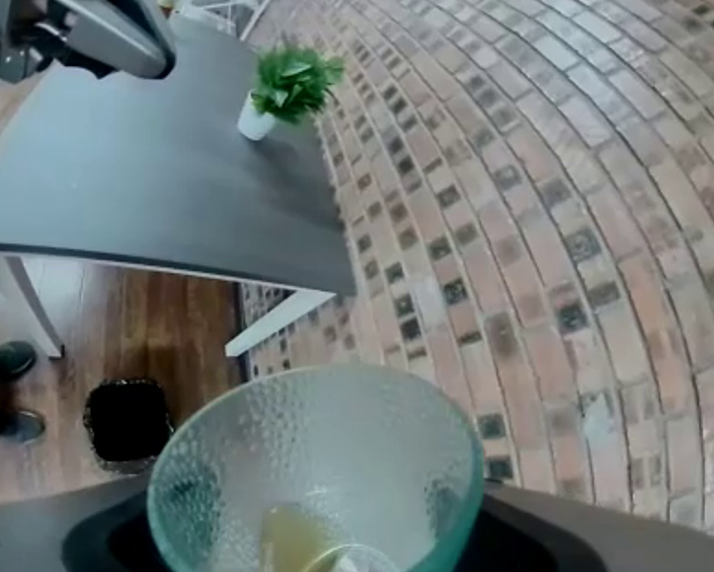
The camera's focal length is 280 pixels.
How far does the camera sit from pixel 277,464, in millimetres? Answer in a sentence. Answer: Pixel 277,464 has a depth from the camera of 90 mm.
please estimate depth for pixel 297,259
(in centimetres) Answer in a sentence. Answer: From the lens, pixel 297,259 is about 61.2 cm away.
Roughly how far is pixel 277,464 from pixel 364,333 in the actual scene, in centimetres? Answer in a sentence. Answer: The vector from pixel 277,464 to pixel 364,333 has a length of 58.8 cm.
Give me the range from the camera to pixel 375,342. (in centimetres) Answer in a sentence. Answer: In this image, the depth of pixel 375,342 is roughly 64.9 cm.
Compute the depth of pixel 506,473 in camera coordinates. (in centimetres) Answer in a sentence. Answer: The distance between the lens and pixel 506,473 is 39.4 cm.
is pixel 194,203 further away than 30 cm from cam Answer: Yes.
